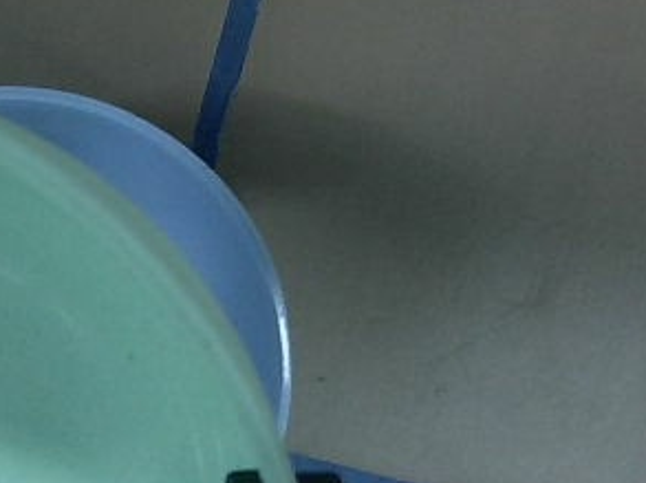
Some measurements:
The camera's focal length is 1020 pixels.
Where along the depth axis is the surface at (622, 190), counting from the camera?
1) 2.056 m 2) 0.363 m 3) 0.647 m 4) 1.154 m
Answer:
2) 0.363 m
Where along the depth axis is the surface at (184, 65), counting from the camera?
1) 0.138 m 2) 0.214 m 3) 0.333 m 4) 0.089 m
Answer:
3) 0.333 m
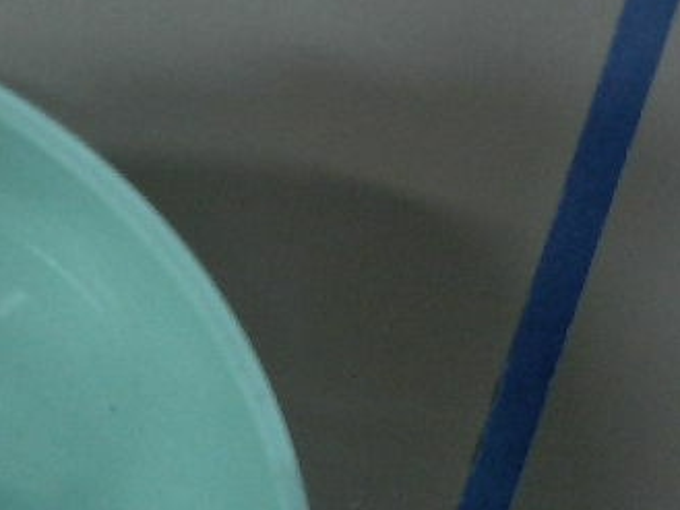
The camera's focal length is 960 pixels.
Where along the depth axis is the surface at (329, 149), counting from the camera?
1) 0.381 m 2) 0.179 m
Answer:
2) 0.179 m
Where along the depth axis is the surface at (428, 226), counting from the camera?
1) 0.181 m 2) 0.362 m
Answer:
1) 0.181 m
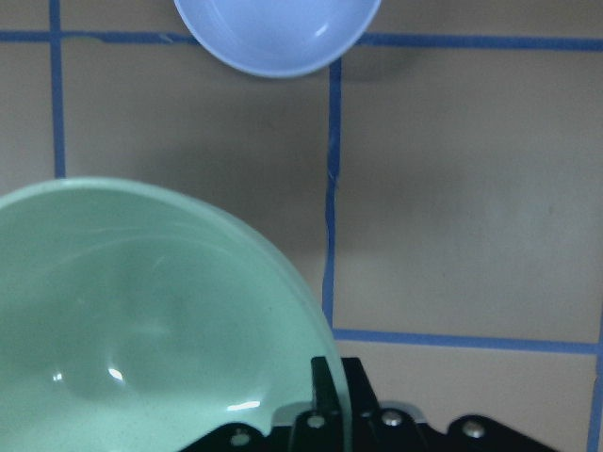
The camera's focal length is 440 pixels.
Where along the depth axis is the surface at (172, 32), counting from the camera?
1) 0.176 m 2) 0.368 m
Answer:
2) 0.368 m
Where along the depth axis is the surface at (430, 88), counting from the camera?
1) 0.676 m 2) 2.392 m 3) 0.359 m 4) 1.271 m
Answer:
3) 0.359 m
